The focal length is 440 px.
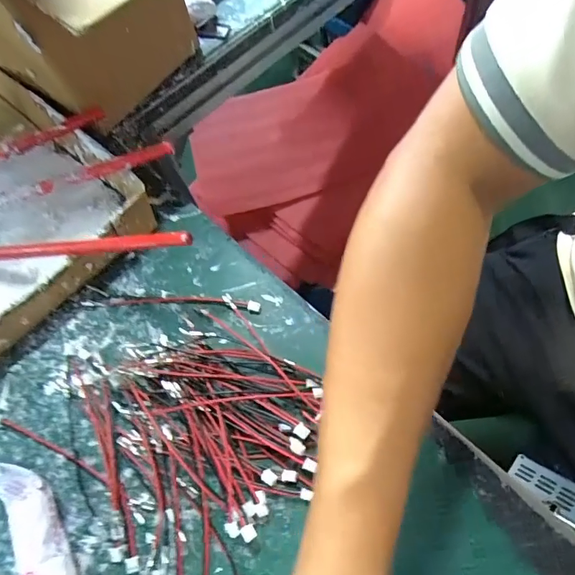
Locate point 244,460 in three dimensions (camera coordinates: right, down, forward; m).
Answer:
(-0.027, 0.115, 0.287)

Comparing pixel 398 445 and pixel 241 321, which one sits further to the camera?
pixel 241 321

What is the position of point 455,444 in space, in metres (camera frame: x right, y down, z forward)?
(0.114, 0.107, 0.279)

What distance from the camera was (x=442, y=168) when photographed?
0.673 ft

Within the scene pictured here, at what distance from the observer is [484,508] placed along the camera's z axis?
0.854 feet

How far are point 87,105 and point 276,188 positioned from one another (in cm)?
60.8

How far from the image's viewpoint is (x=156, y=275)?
14.39 inches

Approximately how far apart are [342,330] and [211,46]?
39.5 cm

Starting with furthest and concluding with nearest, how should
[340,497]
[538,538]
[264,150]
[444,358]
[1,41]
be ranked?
[264,150]
[1,41]
[538,538]
[444,358]
[340,497]

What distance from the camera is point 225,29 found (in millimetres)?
489

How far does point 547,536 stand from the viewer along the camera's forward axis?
9.83 inches

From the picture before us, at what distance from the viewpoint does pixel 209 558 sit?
270 mm

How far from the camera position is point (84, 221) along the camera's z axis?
39.4 centimetres

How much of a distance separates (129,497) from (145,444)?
0.110ft

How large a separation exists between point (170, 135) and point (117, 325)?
0.250 m

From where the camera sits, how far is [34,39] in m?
0.355

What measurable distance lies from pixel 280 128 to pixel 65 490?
93.2 cm

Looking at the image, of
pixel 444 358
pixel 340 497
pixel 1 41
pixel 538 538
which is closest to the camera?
pixel 340 497

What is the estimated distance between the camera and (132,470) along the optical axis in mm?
300

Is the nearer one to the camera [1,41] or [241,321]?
[241,321]

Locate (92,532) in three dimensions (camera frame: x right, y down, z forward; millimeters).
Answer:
(-124, 158, 286)

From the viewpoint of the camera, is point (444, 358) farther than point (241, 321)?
No
